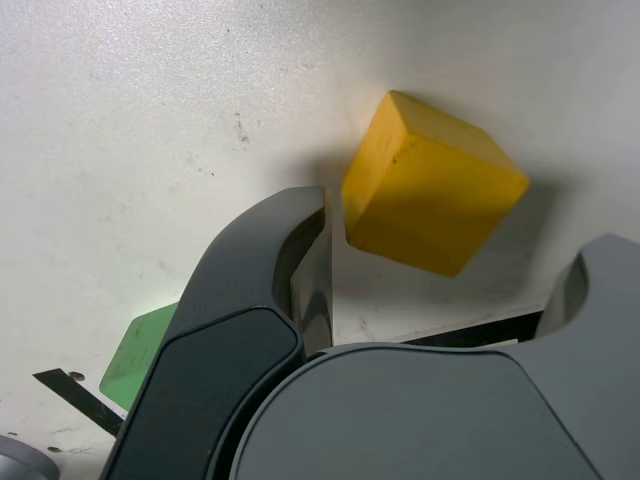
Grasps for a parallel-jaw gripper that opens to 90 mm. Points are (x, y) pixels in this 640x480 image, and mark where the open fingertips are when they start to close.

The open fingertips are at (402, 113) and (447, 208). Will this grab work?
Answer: No

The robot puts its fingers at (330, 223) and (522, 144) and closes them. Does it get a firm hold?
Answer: Yes

